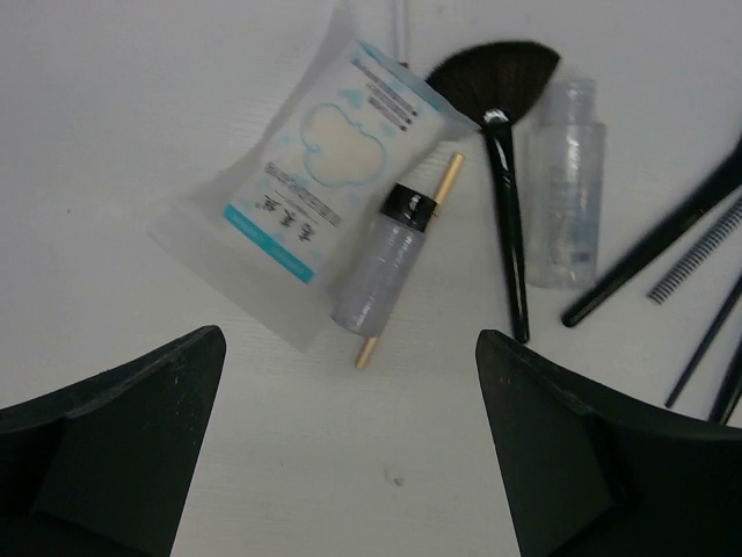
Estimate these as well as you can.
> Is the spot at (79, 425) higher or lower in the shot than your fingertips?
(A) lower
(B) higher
A
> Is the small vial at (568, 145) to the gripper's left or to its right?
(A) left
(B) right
B
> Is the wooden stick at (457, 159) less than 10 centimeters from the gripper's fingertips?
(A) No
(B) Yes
A
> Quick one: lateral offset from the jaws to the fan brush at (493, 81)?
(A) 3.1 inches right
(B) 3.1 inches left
A
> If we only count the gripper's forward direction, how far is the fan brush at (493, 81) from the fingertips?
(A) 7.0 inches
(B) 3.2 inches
A
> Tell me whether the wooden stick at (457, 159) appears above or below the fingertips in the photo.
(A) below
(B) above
B
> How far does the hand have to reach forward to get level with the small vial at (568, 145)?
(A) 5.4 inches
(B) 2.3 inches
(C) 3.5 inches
A
